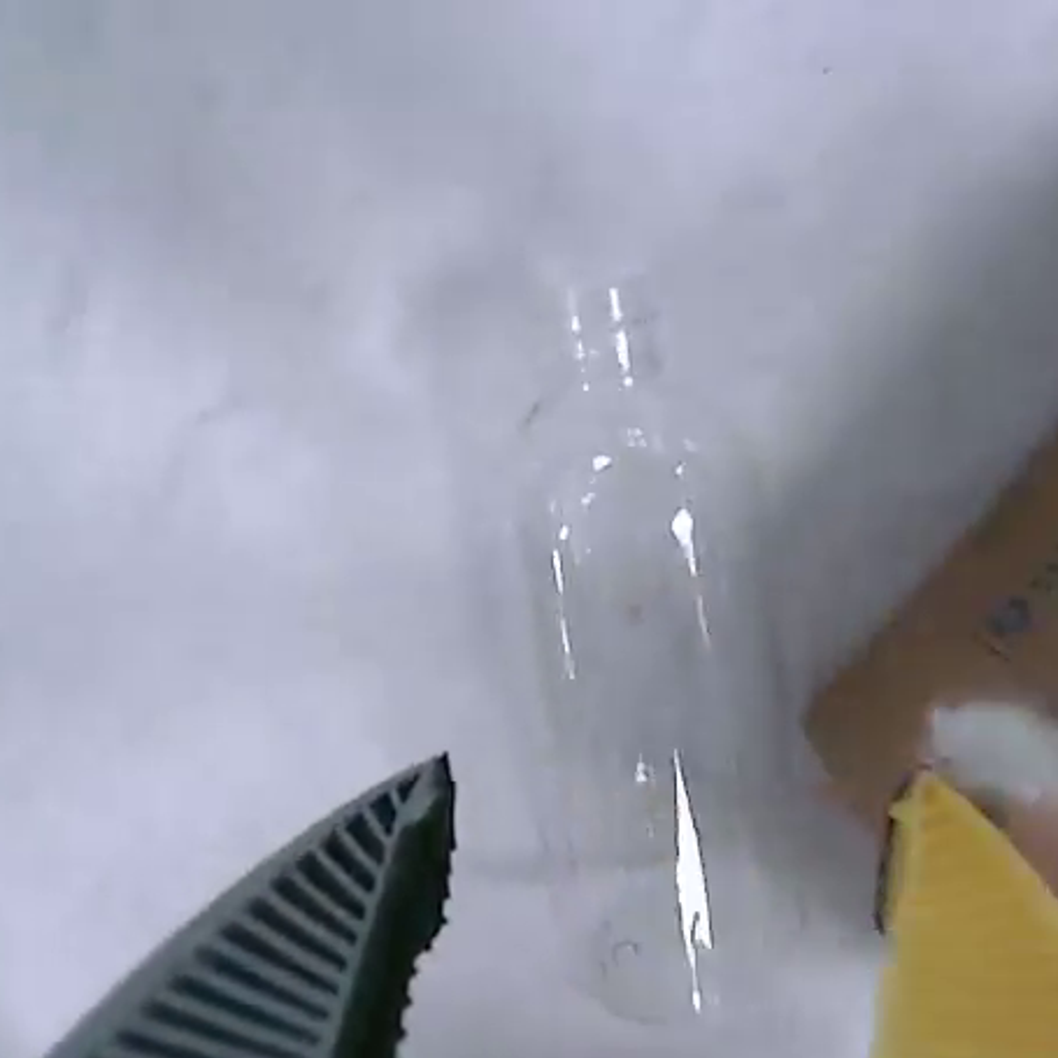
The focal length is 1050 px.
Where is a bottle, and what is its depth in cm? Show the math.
Location: (661, 780)
Endpoints: (535, 666), (773, 642)
Size in pixels = √((773 − 535)² + (666 − 642)²) = 239 px
True size ≈ 4.5 cm
Distance from the camera = focal length × true size ÷ size in pixels = 1050 × 4.5 ÷ 239 = 19.8 cm
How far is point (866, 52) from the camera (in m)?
0.17
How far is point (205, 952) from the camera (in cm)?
8.7
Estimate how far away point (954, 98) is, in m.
0.17
